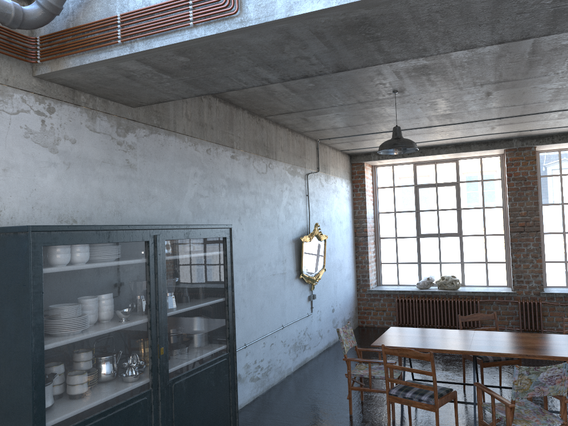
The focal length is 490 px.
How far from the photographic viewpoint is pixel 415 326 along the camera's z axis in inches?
410

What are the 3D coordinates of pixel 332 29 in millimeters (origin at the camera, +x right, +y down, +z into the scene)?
(297, -1120, 3005)

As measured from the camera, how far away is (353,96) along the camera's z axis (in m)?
6.28

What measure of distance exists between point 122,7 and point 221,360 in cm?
320

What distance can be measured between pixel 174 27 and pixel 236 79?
2.89 ft

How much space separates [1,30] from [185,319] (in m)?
2.60

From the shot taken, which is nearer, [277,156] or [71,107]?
[71,107]

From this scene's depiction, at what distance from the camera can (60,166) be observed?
12.6ft

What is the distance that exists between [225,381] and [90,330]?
1.87 metres

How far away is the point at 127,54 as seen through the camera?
10.8 ft

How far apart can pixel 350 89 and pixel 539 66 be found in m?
2.06

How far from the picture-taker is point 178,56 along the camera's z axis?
3.37 meters

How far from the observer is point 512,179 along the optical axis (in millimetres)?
9892

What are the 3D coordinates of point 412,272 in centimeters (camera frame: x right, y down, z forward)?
(300, 139, 1143)

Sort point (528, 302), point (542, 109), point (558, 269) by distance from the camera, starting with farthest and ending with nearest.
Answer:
point (558, 269) → point (528, 302) → point (542, 109)

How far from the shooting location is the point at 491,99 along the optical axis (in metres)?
6.68

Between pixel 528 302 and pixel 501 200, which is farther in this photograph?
pixel 501 200

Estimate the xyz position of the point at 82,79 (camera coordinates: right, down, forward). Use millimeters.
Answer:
(-1540, -1023, 3758)

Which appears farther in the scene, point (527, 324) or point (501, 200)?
point (501, 200)

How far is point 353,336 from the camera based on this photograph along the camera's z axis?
6.33m

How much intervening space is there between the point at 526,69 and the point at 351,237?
6059mm

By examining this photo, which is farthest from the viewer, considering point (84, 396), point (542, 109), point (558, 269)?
point (558, 269)

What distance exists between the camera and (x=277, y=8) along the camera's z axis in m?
2.83
